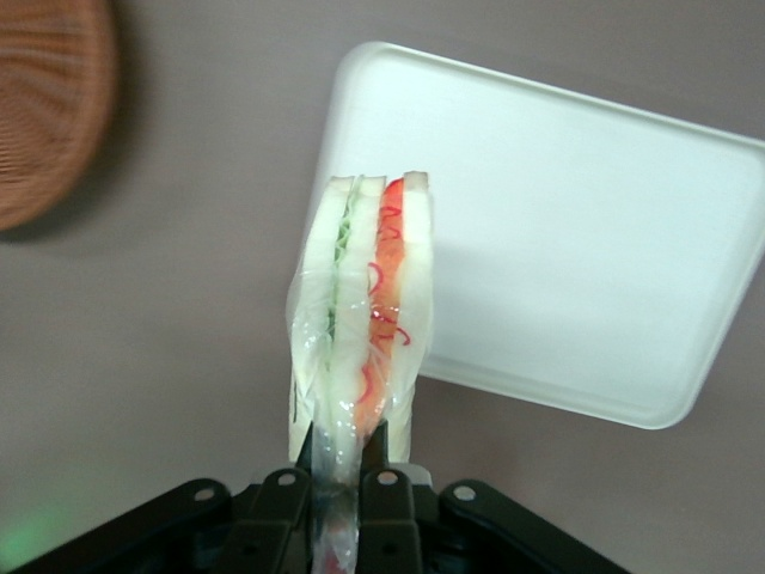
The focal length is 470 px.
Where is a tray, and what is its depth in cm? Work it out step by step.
Location: (575, 238)
Endpoints: (490, 391), (569, 90)
Span in the image = sqrt((569 - 490)**2 + (391 - 90)**2) = 311 px
True span ~ 27.4 cm
Depth = focal length * true span / span in the image = 470 * 27.4 / 311 = 41.4 cm
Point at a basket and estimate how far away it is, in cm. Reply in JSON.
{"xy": [47, 108], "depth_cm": 38.5}
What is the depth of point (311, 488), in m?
0.114
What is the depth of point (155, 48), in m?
0.383
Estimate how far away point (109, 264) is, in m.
0.430
